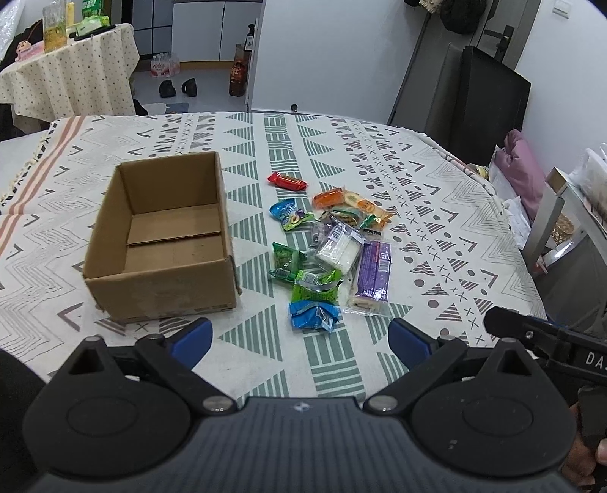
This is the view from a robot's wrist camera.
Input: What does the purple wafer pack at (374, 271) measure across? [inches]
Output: 1.6 in.
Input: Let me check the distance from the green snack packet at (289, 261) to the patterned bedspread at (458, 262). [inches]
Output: 11.6 in.
